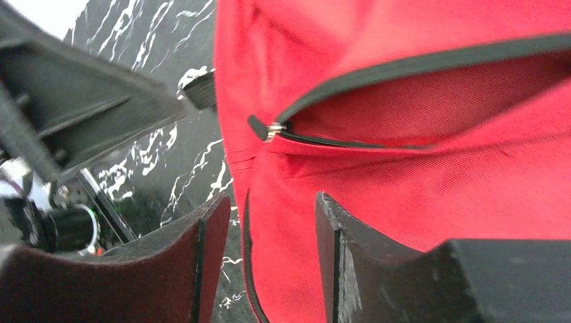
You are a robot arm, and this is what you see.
Q: Which way should the gripper move sideways to back away from the zipper at x=518, y=48, right or left, from the camera's view?
A: left
Q: In the camera's view, shifting the gripper which way, left or right, would widen the sideways gap to the zipper at x=518, y=48?
A: left
